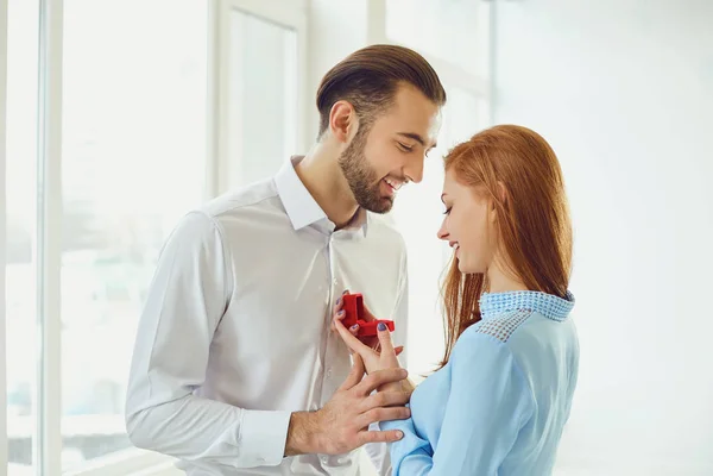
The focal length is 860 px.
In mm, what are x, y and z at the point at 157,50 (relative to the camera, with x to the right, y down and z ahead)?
(-583, -548, 2512)

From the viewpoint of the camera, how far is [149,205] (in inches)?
98.0

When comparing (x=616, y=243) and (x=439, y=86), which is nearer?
(x=439, y=86)

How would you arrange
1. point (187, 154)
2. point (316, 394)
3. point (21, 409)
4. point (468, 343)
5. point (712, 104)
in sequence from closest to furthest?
point (468, 343) → point (316, 394) → point (21, 409) → point (187, 154) → point (712, 104)

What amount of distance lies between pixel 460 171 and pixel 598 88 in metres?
3.79

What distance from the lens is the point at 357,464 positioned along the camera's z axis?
72.9 inches

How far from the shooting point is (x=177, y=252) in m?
1.56

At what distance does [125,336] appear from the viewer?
2.38 metres

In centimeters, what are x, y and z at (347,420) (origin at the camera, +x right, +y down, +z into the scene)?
(-2, 31, 147)

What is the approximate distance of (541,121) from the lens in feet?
16.8

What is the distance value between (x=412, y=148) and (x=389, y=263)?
0.32m

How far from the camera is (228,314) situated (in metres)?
1.61

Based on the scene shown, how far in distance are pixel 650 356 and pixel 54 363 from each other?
11.9 ft

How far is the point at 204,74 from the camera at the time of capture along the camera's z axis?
8.81 feet

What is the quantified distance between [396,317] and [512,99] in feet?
11.3

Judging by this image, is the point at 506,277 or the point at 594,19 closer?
the point at 506,277

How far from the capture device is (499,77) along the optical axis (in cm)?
527

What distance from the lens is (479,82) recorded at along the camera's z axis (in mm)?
5109

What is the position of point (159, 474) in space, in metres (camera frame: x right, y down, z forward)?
(-0.56, 0.68, 2.45)

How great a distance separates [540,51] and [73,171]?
3.64 meters

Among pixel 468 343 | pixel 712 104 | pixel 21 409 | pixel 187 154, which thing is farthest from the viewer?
pixel 712 104

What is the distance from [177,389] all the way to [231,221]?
328mm

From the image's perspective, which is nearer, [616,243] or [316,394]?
[316,394]
